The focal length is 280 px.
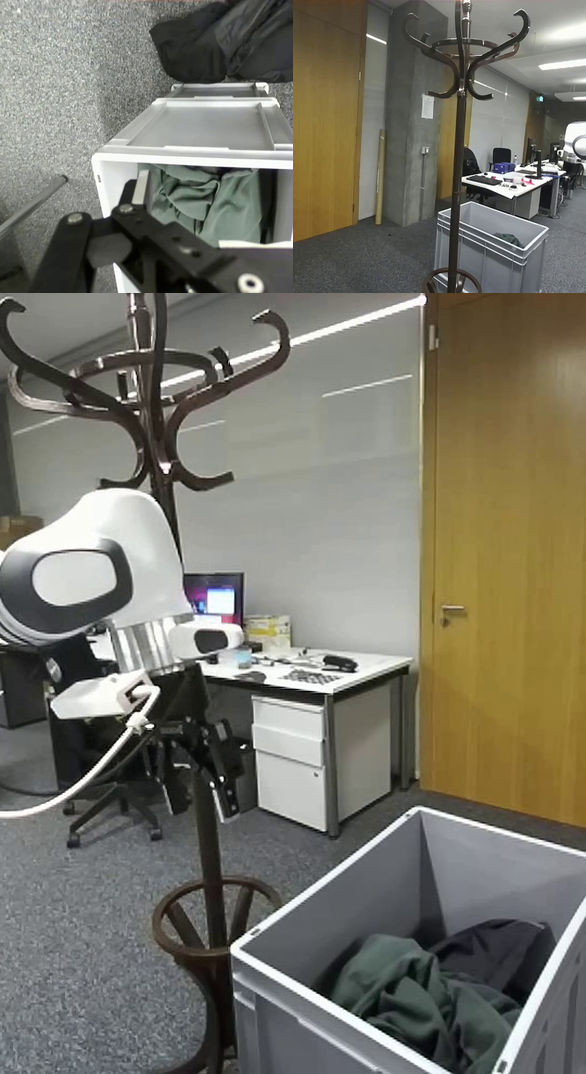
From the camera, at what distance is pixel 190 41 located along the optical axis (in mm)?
943

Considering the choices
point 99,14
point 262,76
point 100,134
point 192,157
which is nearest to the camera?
point 192,157

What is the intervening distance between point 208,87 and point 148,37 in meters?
0.32

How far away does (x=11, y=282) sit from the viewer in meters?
2.12

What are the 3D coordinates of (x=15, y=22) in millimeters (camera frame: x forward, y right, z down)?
(1294, -574, -552)

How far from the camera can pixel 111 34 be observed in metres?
1.18

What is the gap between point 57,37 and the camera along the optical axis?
126.1cm

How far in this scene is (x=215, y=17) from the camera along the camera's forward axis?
0.94 meters

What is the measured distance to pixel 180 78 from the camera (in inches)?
42.65

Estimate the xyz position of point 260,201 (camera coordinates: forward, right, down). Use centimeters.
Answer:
(65.5, 27.8, 13.4)

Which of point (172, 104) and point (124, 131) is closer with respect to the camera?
point (124, 131)

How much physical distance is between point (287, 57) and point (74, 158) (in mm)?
1105

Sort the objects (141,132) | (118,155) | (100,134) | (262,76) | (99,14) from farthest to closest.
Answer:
(100,134)
(99,14)
(262,76)
(141,132)
(118,155)

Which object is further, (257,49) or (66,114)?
(66,114)

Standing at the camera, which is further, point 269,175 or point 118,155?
point 269,175

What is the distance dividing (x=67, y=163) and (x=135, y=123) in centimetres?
92.0

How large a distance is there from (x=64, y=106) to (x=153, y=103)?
25.48 inches

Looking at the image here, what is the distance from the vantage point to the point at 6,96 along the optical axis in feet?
4.81

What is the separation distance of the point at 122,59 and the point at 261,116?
71.6cm

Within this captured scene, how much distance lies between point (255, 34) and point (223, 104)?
259 millimetres

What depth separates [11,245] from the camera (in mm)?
1949

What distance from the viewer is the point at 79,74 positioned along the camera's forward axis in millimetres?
1300

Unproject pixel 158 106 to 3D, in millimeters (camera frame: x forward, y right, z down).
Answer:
(865, 40, -125)
